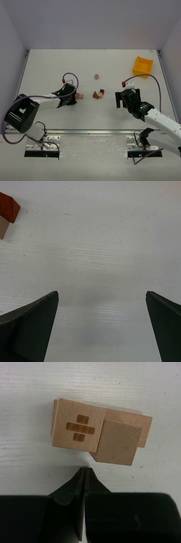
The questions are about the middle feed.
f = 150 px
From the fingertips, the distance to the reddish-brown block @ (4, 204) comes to 7.3 in.
